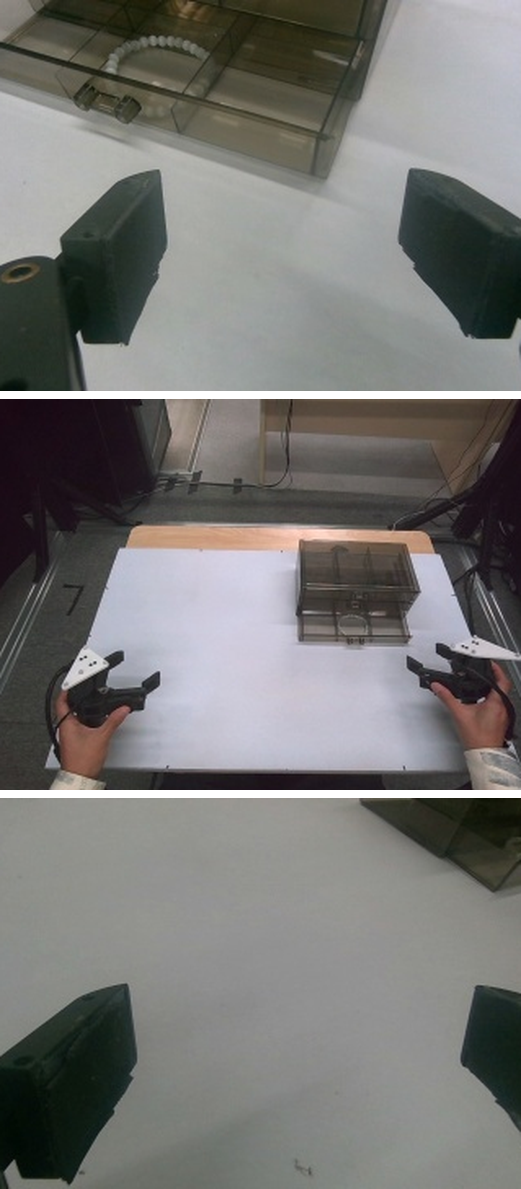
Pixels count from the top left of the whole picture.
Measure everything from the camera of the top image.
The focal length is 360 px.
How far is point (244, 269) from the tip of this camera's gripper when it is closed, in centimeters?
4.5

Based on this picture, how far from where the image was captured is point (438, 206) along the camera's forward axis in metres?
0.084

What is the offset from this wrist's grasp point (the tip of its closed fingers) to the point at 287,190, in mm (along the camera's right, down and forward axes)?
(5, -9, 56)

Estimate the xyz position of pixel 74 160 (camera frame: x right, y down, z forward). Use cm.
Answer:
(-9.5, -1.8, 17.9)

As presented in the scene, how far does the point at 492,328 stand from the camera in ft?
0.241

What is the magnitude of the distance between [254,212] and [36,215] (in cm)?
10.1

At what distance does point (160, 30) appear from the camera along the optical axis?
23.0 centimetres

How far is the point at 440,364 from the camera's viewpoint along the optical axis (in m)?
0.127

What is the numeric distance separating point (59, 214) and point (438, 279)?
15.6cm

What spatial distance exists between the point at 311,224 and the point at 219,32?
0.479ft

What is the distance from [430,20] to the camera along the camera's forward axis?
24.6cm

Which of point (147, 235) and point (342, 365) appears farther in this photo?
point (342, 365)

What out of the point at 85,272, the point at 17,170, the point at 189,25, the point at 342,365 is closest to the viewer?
the point at 85,272

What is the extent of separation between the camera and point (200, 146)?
0.183 metres

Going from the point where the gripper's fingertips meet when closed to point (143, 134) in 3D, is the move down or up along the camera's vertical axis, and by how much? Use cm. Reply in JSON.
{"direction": "up", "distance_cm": 3.9}

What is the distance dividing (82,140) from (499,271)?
188mm

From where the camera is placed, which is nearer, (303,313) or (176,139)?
(303,313)

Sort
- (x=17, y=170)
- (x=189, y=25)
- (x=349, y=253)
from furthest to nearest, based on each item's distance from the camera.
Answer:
(x=189, y=25), (x=17, y=170), (x=349, y=253)

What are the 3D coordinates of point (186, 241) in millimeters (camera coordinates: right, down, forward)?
(-32, 20, 154)

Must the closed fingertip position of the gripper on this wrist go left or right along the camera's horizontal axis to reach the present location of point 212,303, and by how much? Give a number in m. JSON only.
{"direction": "left", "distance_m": 0.027}

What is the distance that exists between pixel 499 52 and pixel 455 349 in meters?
0.193

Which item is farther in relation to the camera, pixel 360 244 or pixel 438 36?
pixel 438 36

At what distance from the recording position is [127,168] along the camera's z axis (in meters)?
0.176

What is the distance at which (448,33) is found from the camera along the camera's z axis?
0.237 metres

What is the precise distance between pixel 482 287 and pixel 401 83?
16.6 cm

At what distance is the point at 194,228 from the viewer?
0.517ft

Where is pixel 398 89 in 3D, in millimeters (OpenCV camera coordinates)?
(81, -62, 207)
